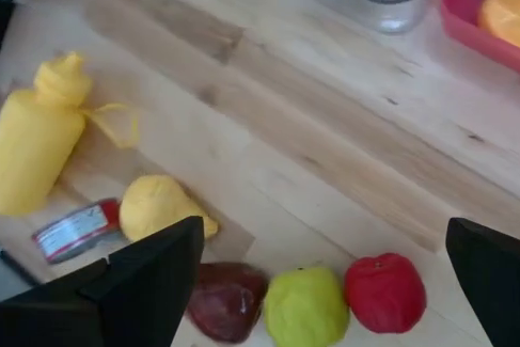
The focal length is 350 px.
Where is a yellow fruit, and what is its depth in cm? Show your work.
Position in the image: (157, 204)
Opposite edges: (119, 209), (199, 205)
Size in pixels = √((199 - 119)² + (209 - 205)²) = 80 px
Actual size ≈ 7.3 cm
Depth = focal length · actual size / size in pixels = 350 · 7.3 / 80 = 31.9 cm
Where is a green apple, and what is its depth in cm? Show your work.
Position in the image: (304, 308)
Opposite edges: (265, 321), (344, 299)
Size in pixels = √((344 - 265)² + (321 - 299)²) = 82 px
Actual size ≈ 6.8 cm
Depth = focal length · actual size / size in pixels = 350 · 6.8 / 82 = 29.0 cm
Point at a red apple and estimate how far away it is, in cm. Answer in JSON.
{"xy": [385, 292], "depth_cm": 26.3}
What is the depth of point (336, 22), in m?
0.31
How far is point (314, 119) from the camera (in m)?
0.33
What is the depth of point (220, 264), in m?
0.34
